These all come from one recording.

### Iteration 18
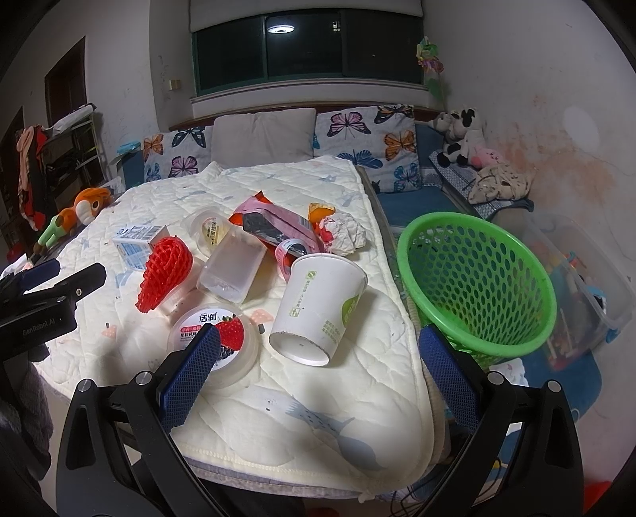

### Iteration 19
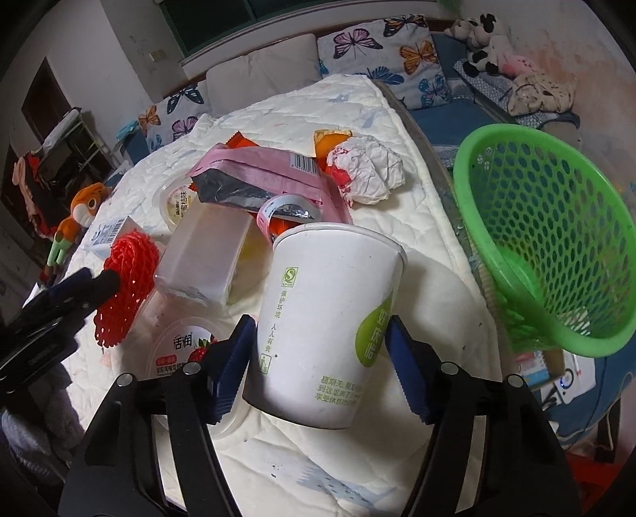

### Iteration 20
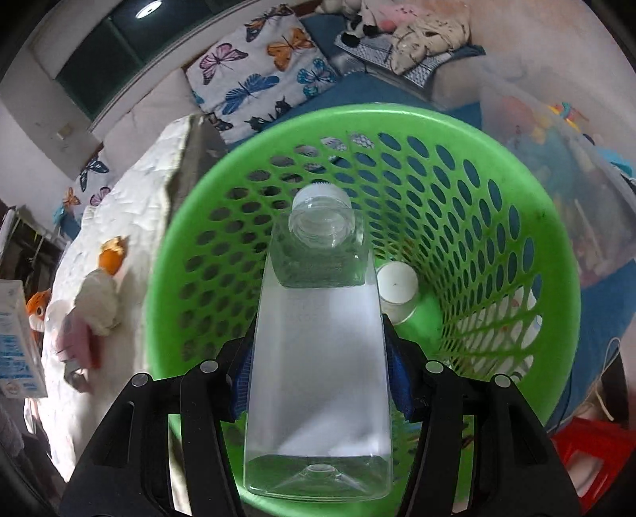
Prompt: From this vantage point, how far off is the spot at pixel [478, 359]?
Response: ~0.149 m

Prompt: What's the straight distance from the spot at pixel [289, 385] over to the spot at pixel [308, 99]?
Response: ~1.051 m

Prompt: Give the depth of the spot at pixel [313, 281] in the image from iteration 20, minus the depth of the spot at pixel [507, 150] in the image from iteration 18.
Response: -0.734 m

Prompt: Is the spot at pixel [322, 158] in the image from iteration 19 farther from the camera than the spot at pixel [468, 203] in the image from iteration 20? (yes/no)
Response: Yes

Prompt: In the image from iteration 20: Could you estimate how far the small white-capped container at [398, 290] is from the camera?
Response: ~0.250 m

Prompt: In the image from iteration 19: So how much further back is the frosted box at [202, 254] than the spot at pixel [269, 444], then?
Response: ~0.041 m

